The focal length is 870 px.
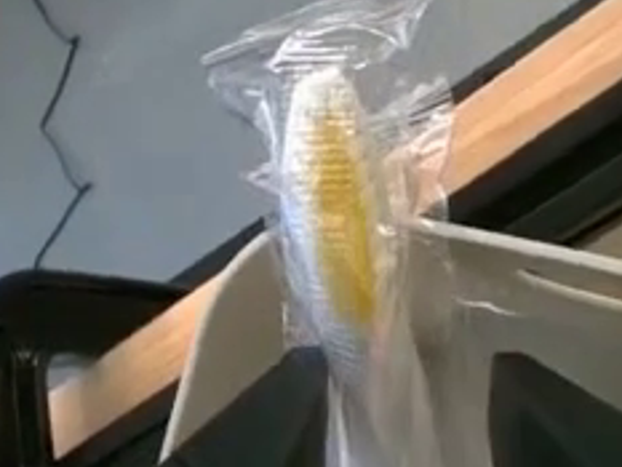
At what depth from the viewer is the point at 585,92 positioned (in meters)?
0.17

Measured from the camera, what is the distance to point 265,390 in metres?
0.09

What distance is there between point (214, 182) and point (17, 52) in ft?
1.82

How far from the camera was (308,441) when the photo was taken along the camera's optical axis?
0.09 m

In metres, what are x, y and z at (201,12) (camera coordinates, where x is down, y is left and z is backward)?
(-0.352, 0.174, -1.390)

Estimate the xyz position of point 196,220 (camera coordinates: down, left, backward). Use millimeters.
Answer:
(-20, 174, -1327)

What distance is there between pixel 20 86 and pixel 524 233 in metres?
1.55

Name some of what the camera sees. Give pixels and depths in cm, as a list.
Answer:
- orange-handled toothbrush (337, 222): 10.9 cm

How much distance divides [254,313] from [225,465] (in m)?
0.05

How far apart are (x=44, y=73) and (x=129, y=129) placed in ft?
0.82

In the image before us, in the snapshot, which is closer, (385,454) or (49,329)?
(385,454)

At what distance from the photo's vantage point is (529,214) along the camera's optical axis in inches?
6.90

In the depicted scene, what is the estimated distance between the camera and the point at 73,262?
1.45m

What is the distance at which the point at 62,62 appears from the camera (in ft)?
5.06

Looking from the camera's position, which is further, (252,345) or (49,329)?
(49,329)

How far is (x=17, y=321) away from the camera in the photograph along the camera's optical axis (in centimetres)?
23.1

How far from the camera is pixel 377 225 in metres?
0.11
